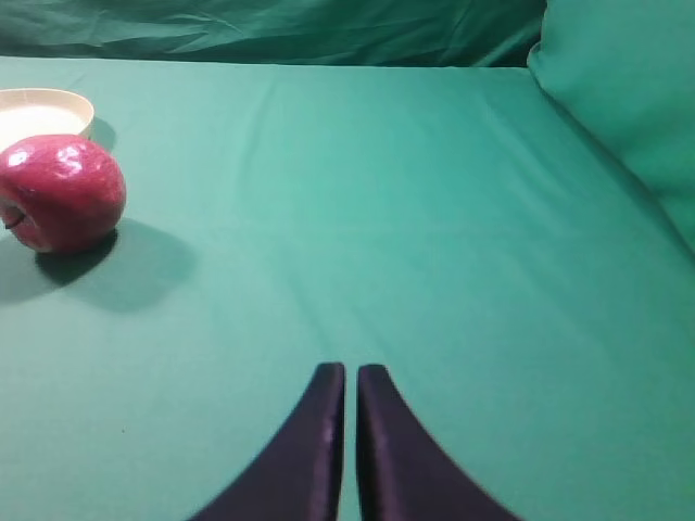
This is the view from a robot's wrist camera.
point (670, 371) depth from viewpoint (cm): 30
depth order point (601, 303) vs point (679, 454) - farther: point (601, 303)
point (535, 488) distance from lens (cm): 24
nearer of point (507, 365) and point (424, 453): point (424, 453)
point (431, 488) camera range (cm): 7
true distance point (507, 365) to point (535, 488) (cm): 7
